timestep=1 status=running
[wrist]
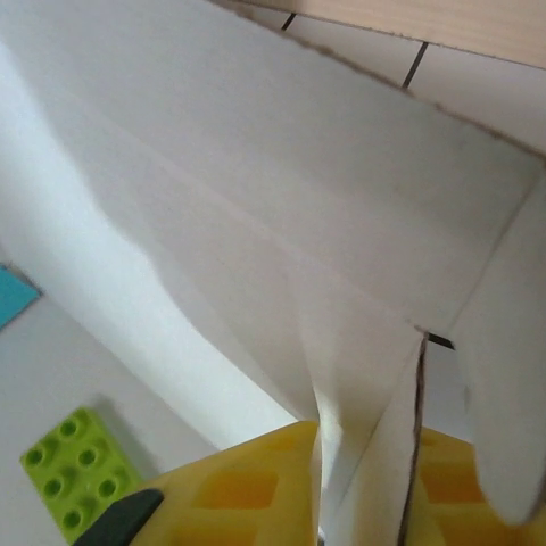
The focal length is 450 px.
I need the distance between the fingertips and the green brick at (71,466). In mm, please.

154

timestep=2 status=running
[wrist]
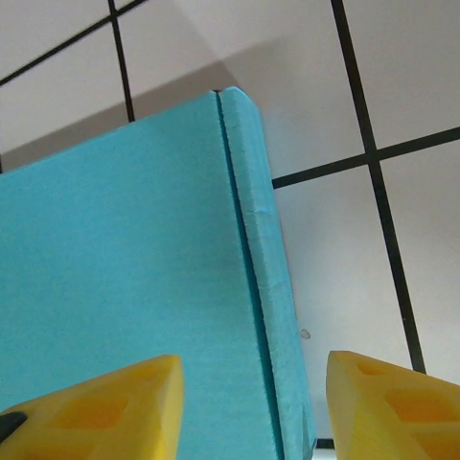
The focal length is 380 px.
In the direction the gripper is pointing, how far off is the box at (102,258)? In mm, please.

60

